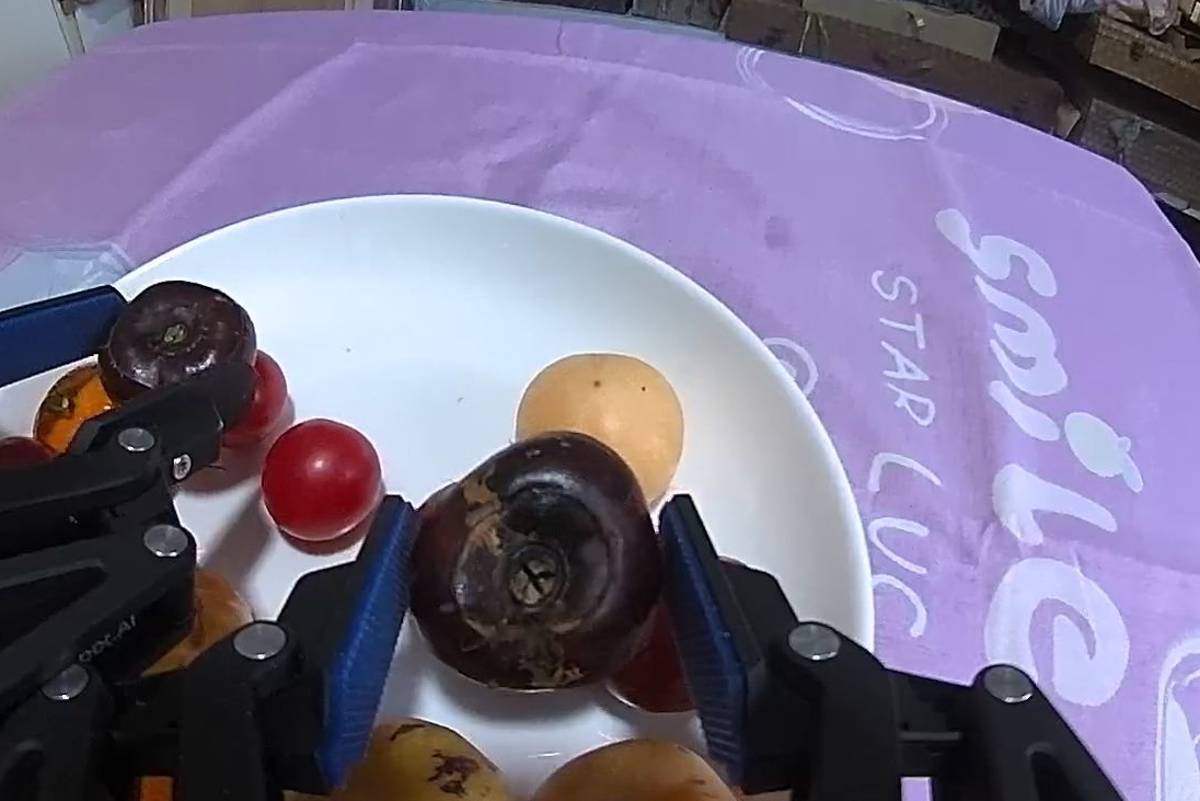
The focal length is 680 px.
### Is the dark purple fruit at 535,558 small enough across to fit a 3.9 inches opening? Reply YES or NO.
YES

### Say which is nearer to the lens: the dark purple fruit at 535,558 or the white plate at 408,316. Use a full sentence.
Comparing the dark purple fruit at 535,558 and the white plate at 408,316, the smaller distance from the camera belongs to the dark purple fruit.

